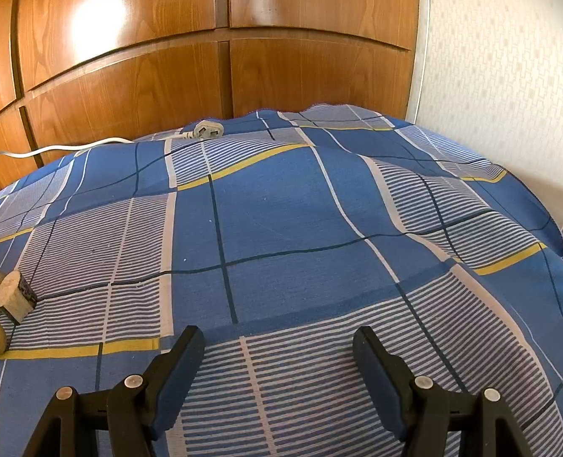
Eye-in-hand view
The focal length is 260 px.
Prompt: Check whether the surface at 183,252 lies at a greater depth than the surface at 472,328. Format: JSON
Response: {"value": true}

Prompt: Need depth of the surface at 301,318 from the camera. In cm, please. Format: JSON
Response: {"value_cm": 12.7}

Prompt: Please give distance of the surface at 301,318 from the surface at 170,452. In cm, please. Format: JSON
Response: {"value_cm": 9.2}

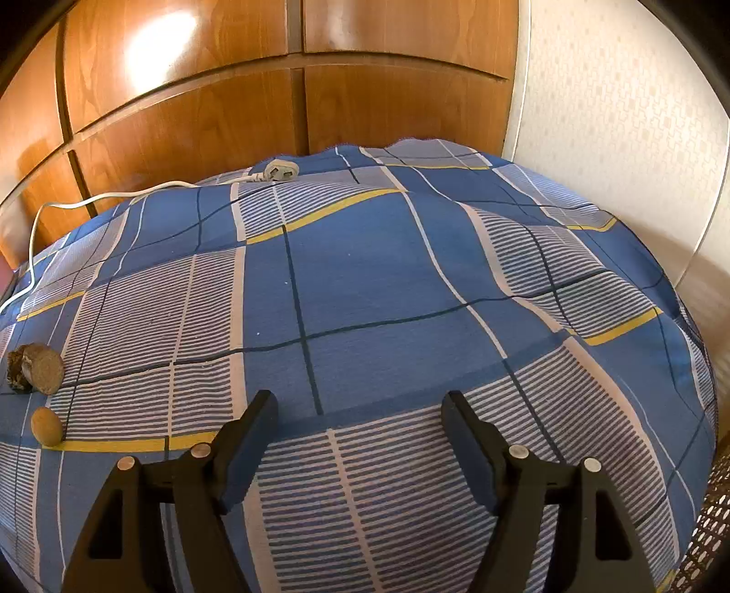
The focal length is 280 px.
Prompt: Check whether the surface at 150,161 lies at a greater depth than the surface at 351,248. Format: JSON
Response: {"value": true}

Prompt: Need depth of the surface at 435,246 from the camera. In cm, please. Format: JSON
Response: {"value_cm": 18.9}

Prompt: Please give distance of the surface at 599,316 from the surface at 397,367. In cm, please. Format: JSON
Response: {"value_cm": 16.1}

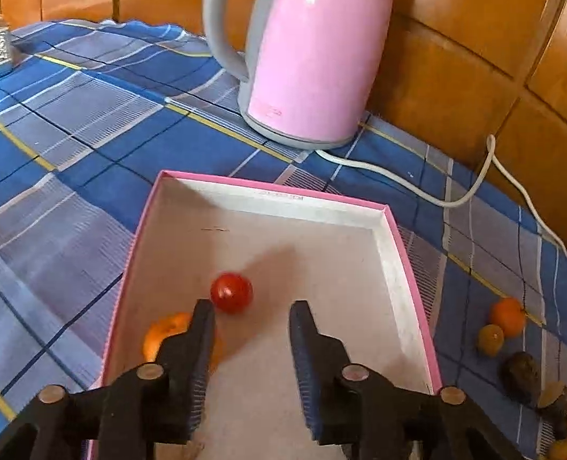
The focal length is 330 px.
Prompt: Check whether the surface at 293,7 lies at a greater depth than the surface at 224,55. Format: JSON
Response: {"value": false}

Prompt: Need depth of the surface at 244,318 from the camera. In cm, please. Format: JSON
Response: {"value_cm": 20.3}

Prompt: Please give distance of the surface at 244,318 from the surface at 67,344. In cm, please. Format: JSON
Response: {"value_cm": 11.3}

